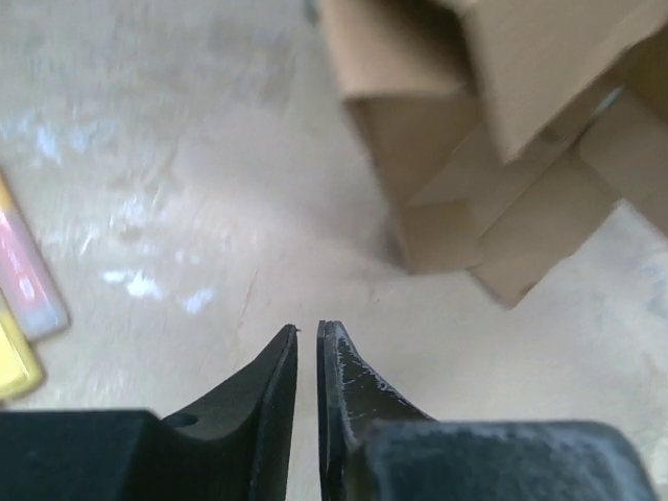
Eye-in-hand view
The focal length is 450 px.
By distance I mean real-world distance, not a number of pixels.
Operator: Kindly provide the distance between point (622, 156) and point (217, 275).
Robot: 12.3 in
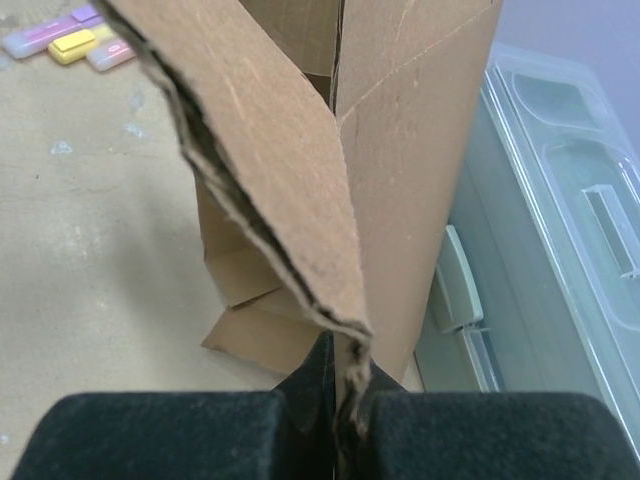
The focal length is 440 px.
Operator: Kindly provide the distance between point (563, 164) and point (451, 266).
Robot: 5.1 in
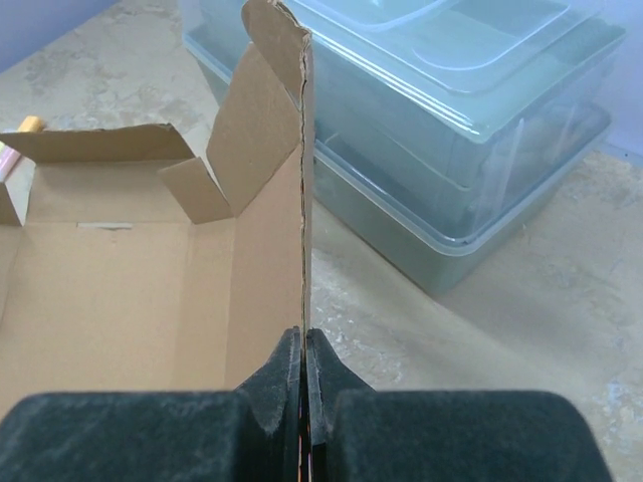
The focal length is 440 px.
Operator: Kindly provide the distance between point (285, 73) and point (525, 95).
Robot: 6.3 in
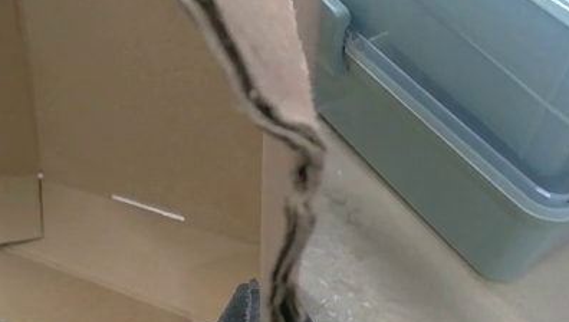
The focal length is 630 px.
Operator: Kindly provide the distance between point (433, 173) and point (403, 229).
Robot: 2.4 in
